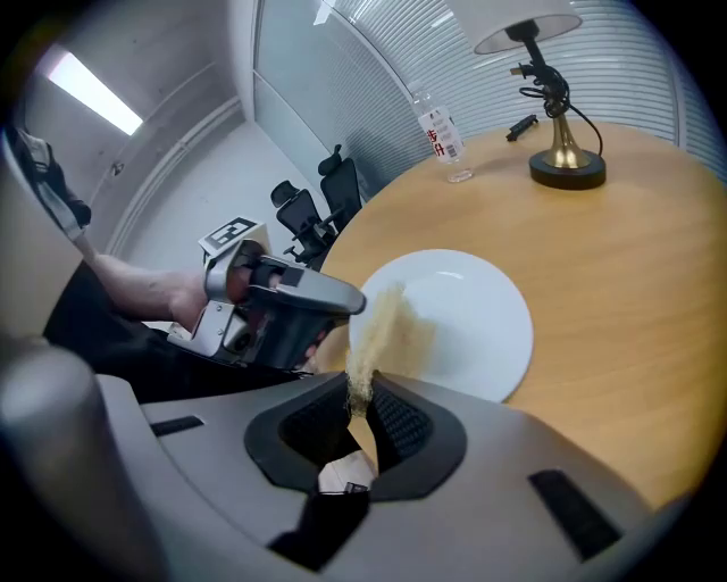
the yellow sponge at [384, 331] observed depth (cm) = 11.3
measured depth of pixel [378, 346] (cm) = 10.8
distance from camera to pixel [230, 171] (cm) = 186.3
